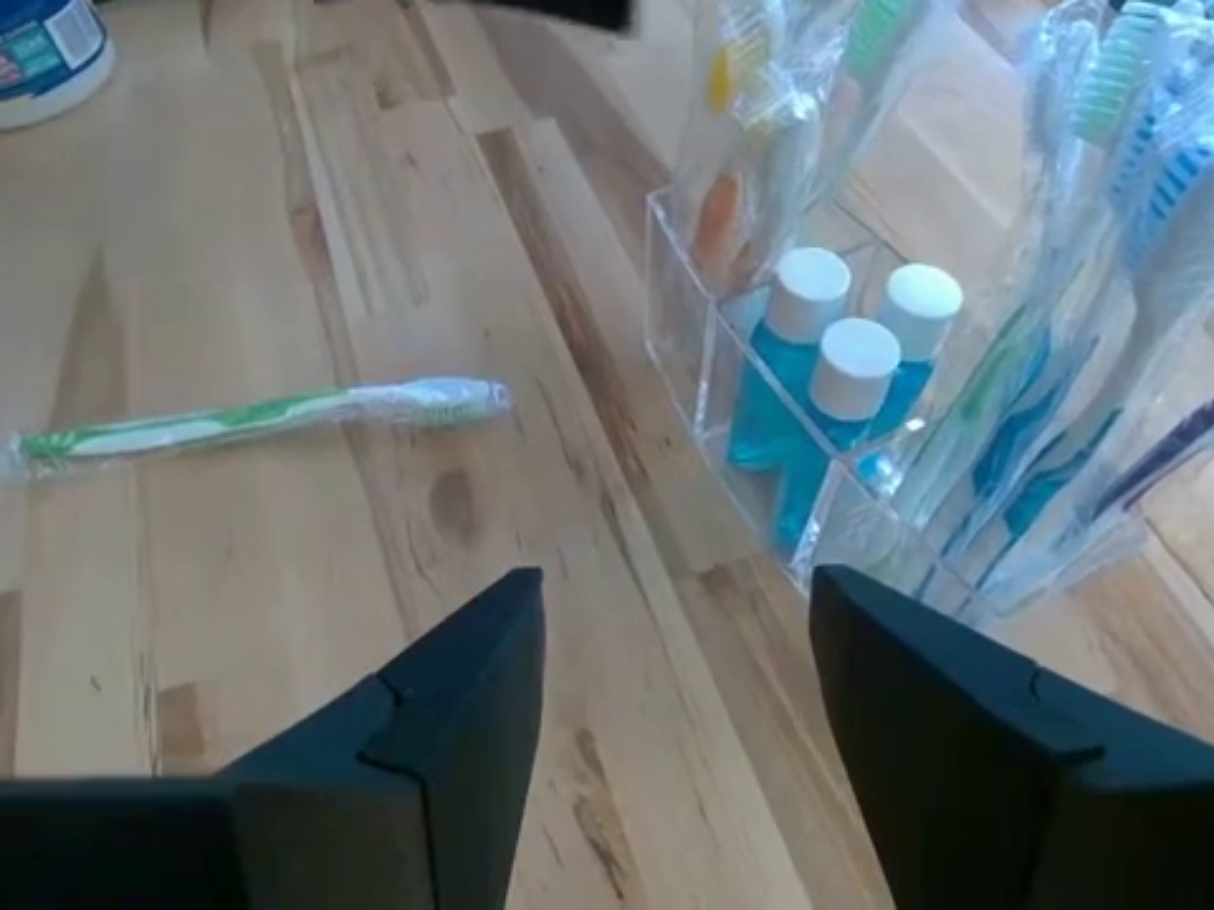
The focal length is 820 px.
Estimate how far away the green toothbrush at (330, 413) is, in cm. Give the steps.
Real size ≈ 19.9 cm
Endpoints: (9, 455), (505, 391)
Size in pixels = √((505 − 9)² + (455 − 391)²) = 500 px
Depth = focal length × real size / size in pixels = 820 × 19.9 / 500 = 32.6 cm
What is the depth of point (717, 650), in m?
0.277
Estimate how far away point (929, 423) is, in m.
0.241
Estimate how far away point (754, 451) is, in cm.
29.8
